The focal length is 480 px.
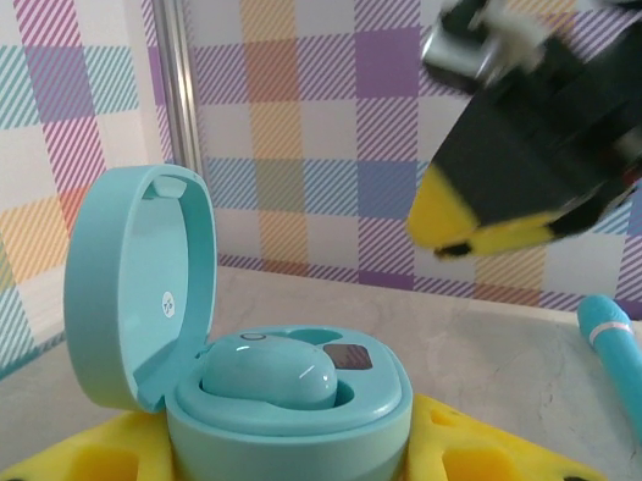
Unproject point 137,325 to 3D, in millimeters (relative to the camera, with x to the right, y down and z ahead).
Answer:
(-32, 15, 82)

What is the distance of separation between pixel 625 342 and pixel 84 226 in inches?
20.55

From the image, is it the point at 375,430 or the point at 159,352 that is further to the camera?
the point at 159,352

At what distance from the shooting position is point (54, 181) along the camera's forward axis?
22.92 inches

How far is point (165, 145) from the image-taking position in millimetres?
782

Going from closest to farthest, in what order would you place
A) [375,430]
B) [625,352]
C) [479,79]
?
[375,430]
[479,79]
[625,352]

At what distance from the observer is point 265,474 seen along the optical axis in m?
0.06

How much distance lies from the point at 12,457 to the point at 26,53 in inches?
17.25

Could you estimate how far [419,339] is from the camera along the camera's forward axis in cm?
54.7

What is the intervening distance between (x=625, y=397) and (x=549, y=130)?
320mm

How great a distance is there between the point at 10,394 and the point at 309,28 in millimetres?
593

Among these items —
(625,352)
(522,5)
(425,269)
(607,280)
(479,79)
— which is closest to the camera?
(479,79)

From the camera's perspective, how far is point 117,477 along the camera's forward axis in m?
0.07

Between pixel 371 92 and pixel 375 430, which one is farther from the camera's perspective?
pixel 371 92

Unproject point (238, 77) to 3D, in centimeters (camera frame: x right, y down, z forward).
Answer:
(-12.9, -25.5, 74.5)

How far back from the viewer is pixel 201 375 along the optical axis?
0.07 meters

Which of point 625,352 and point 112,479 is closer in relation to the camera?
point 112,479

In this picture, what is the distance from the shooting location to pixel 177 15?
28.70 inches

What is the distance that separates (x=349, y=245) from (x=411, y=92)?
0.818ft

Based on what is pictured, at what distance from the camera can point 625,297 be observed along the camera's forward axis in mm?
647

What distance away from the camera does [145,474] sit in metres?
0.06

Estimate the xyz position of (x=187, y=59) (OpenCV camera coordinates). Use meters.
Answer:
(-0.214, -0.290, 0.756)

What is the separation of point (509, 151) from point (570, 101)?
2.9cm
